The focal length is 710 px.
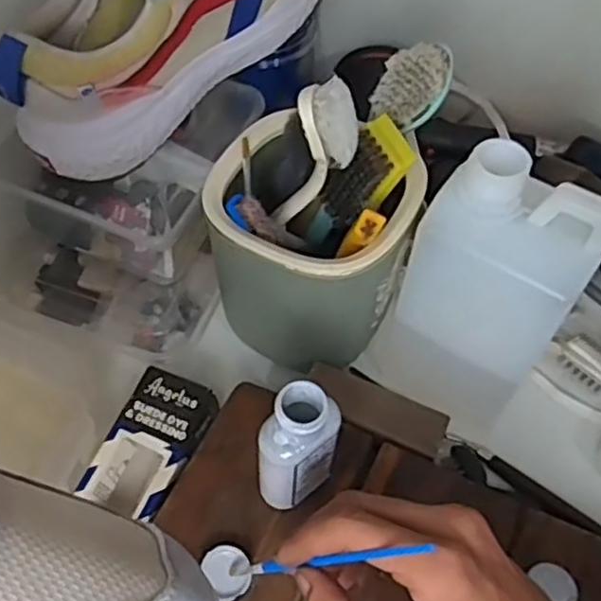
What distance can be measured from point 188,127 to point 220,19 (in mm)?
120

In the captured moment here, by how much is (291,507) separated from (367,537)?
0.405 feet

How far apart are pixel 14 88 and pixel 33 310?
0.189 m

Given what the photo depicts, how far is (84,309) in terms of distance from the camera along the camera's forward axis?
52.6cm

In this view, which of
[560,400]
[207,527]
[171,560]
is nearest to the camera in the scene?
[171,560]

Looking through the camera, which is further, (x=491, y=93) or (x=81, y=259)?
(x=491, y=93)

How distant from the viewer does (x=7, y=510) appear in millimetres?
184

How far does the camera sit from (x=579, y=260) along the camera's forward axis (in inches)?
14.69

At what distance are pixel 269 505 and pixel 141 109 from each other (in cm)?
26.7

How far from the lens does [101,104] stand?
0.441 metres

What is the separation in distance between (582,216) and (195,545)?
0.922 feet

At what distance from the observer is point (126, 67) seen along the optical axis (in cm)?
43.7

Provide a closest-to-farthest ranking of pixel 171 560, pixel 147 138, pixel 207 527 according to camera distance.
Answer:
pixel 171 560
pixel 207 527
pixel 147 138

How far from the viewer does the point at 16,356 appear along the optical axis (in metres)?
0.478

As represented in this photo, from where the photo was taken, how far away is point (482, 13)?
59.5 centimetres

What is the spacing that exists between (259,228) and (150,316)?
16.6cm

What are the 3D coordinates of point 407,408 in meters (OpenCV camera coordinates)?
(0.069, 0.071, 0.480)

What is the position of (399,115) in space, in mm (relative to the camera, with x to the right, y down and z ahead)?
(59, -111, 436)

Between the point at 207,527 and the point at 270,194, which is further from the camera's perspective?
the point at 270,194

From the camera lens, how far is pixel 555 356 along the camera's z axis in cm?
53.8

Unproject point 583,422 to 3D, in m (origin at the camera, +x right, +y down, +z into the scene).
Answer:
(0.195, 0.085, 0.523)

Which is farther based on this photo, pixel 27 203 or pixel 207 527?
pixel 27 203

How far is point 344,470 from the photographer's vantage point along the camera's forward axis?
0.454 meters
